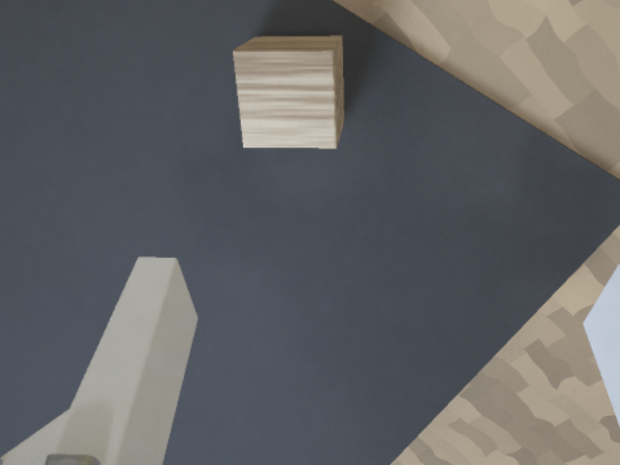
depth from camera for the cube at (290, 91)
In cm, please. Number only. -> 14.8
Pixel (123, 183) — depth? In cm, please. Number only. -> 20.3
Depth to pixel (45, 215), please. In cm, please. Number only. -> 21.4
